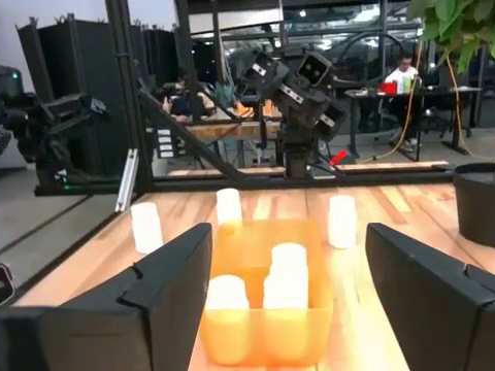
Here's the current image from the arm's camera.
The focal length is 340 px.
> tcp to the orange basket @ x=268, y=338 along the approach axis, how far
127 millimeters ahead.
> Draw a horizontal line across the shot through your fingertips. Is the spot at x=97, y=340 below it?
Yes.
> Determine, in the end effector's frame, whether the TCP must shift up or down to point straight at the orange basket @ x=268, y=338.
Go down.
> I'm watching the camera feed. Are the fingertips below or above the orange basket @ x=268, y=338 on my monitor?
The fingertips appear above the orange basket @ x=268, y=338 in the picture.
